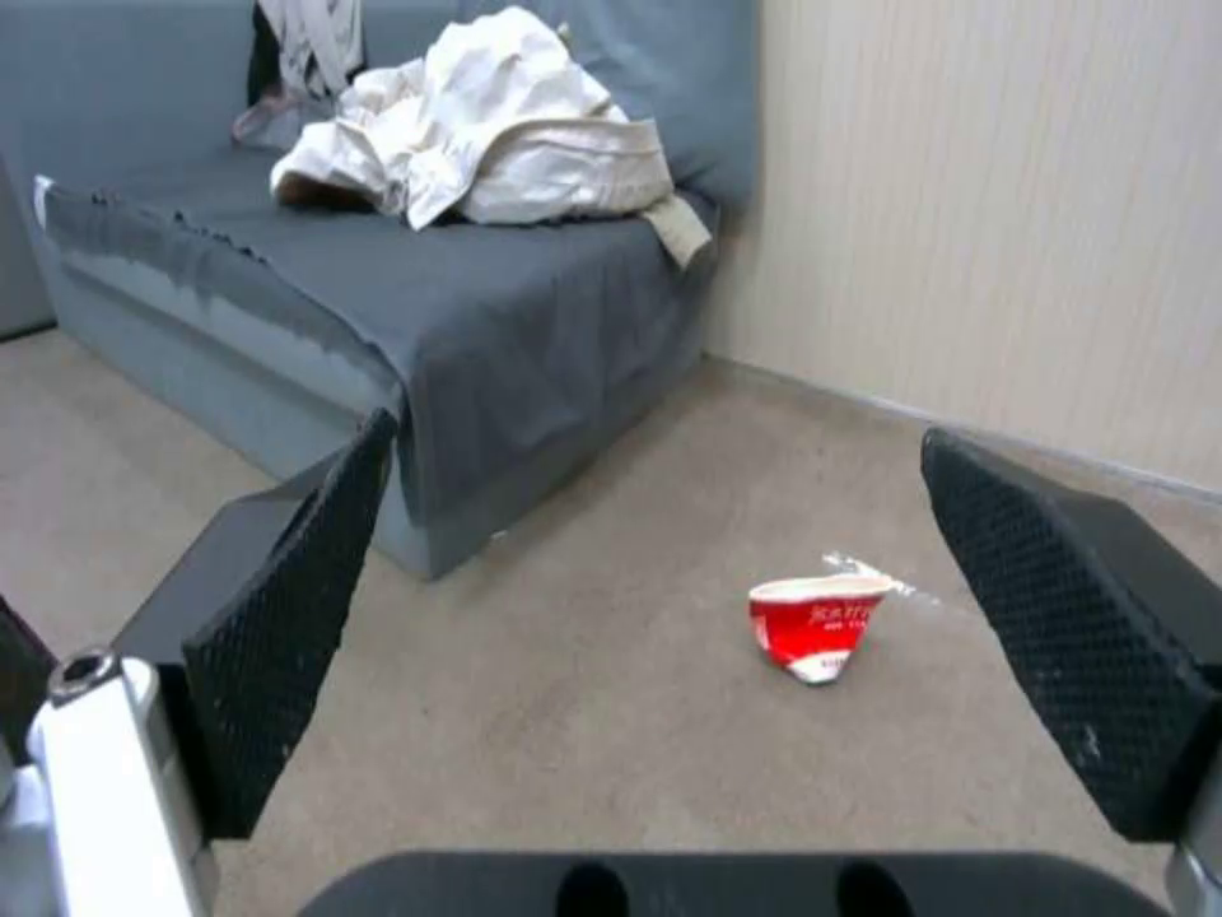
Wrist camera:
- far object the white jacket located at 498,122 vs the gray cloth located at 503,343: The white jacket.
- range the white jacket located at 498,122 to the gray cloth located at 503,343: 30.3 centimetres.
